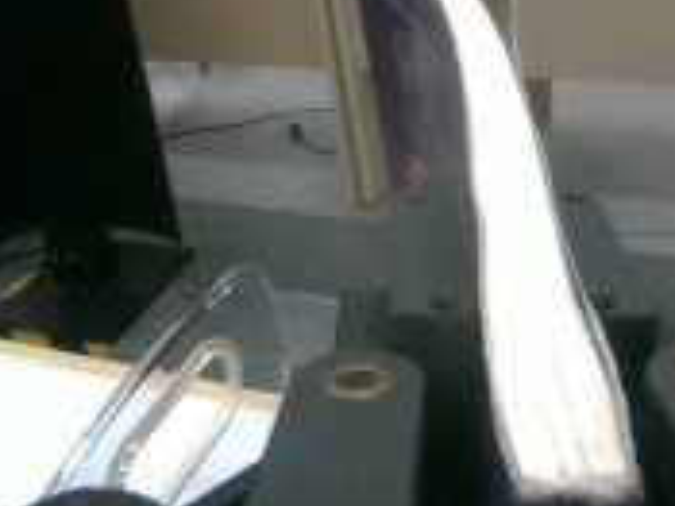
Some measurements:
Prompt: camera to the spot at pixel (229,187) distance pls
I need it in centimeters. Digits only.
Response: 201.7

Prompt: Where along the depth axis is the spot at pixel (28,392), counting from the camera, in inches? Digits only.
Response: 20.9

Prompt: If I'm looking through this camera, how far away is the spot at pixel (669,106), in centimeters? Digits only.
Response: 203.5

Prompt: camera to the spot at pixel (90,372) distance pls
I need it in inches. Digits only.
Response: 21.2

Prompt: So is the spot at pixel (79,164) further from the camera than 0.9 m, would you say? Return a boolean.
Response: True

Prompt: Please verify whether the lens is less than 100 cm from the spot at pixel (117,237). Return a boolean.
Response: False

